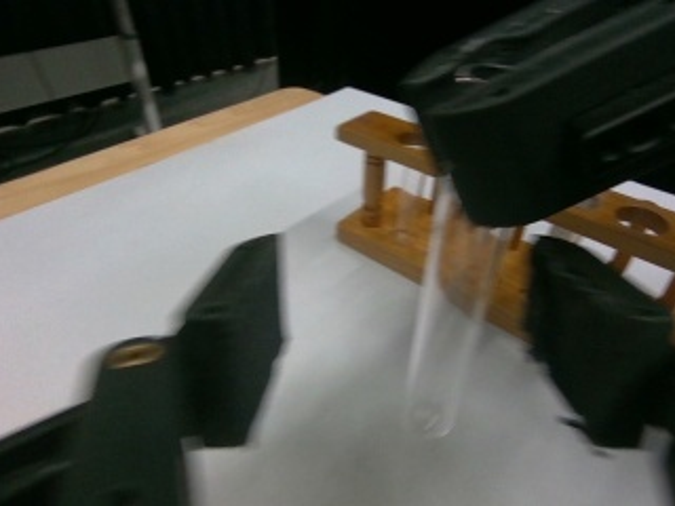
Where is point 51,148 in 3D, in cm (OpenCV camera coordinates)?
(-106.0, -38.9, 175.6)

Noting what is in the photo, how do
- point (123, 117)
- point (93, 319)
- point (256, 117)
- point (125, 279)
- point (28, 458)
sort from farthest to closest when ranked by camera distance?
point (123, 117) → point (256, 117) → point (125, 279) → point (93, 319) → point (28, 458)

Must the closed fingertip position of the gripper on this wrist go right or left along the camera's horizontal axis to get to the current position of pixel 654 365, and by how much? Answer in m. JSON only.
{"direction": "right", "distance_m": 0.032}

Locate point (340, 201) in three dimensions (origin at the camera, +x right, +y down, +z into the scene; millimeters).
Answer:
(3, -41, 362)

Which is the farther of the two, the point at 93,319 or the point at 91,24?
the point at 91,24

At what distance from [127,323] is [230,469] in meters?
0.112

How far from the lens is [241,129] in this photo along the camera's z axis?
0.463 metres

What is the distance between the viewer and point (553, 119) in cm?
6.7

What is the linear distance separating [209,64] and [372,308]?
2277mm

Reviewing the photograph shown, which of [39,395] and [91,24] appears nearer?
[39,395]

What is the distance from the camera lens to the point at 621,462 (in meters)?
0.197

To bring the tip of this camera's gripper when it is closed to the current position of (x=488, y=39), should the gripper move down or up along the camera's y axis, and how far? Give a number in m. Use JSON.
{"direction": "up", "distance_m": 0.048}

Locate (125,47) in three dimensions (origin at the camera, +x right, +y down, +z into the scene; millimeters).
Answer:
(-695, -678, 1540)

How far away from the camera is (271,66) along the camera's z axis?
2.454m

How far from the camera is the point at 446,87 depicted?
8.3 centimetres

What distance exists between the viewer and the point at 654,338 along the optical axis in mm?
65

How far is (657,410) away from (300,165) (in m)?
0.363

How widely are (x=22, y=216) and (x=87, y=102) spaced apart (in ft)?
6.301

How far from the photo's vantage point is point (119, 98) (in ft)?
6.782

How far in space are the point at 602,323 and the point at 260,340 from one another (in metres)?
0.061

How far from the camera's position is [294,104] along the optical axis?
56.5 cm

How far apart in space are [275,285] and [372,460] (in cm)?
13.7

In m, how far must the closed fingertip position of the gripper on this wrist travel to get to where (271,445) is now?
0.132

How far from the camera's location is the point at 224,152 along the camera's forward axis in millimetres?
426

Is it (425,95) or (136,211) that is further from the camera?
(136,211)

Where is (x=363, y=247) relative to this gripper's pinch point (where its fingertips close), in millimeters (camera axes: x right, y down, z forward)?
(2, -11, 195)

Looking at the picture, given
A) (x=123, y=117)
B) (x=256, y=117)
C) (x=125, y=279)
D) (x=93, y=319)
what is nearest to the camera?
(x=93, y=319)
